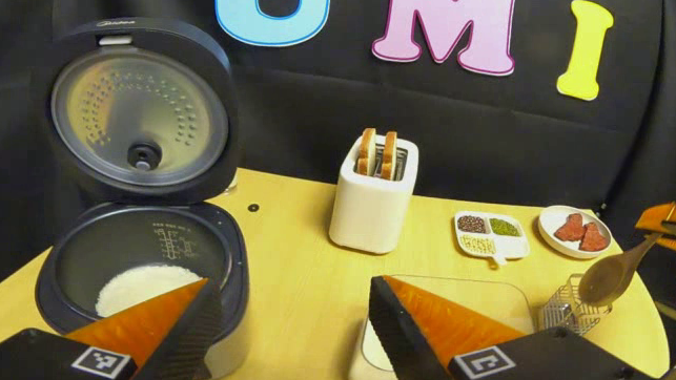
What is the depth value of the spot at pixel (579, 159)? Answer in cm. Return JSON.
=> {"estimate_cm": 85.2}
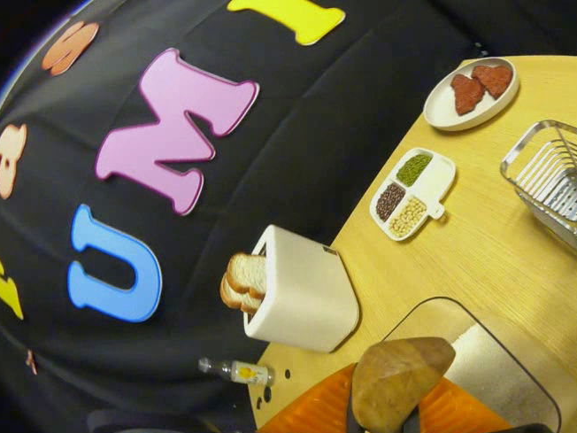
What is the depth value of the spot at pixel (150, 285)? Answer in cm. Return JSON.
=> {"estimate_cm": 70.9}
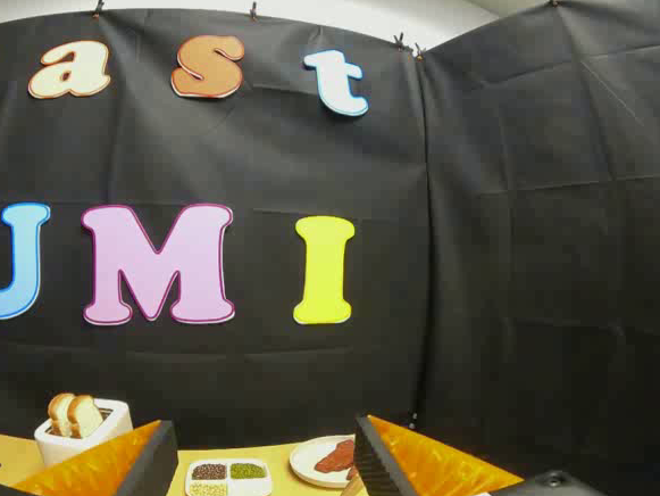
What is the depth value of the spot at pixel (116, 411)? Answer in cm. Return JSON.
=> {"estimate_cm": 53.4}
